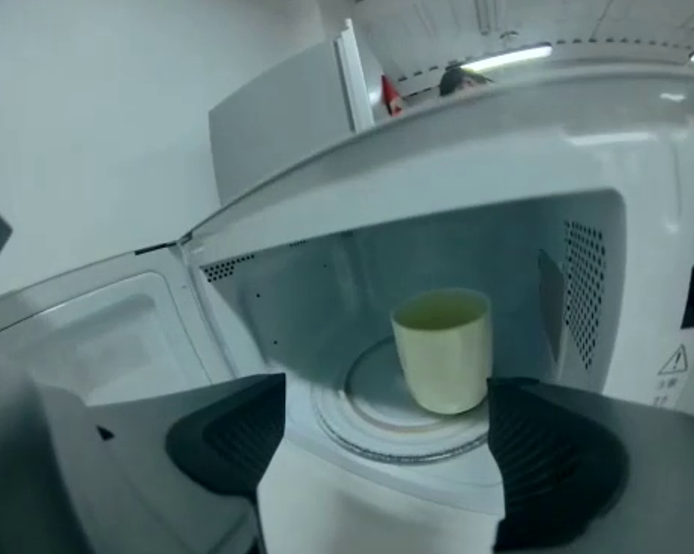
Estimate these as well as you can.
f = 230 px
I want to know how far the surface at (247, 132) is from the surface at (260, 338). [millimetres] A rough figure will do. about 617 mm
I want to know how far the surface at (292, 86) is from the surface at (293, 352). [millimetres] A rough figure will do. about 634 mm
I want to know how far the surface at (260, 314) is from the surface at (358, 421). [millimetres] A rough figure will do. about 156 mm
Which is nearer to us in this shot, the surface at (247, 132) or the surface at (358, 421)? the surface at (358, 421)
